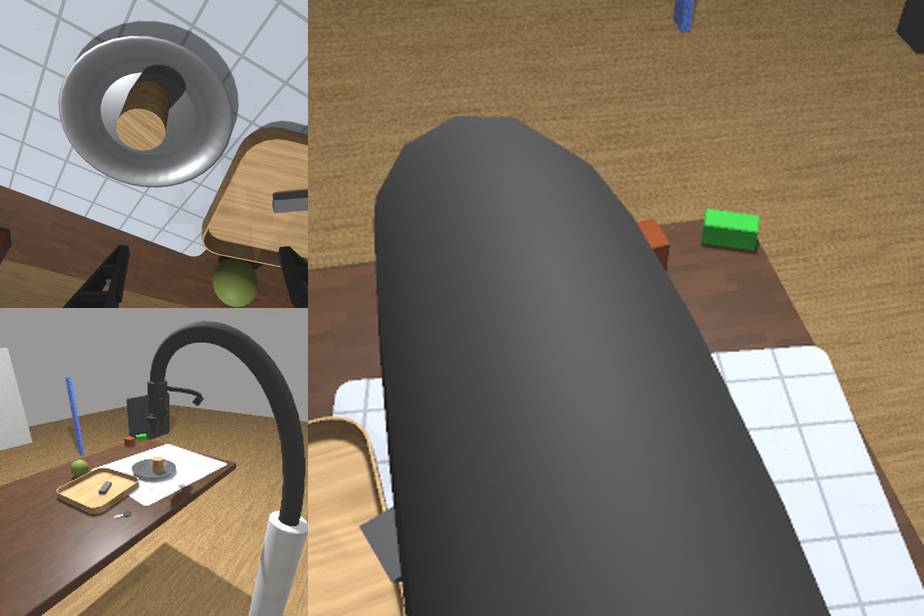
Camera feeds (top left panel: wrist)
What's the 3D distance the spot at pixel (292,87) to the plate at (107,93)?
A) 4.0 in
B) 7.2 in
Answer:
B
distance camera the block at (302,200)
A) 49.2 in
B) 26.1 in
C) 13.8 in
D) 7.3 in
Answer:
C
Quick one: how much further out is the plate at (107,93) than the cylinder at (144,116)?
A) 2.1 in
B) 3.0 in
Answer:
A
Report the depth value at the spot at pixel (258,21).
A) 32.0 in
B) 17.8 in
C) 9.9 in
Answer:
C
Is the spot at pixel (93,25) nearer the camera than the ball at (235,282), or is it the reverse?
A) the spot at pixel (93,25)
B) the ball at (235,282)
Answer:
A
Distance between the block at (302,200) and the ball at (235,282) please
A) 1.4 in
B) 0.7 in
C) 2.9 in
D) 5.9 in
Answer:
D
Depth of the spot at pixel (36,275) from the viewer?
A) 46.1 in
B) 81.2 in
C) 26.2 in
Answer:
B
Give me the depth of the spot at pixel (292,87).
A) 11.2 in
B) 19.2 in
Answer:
A
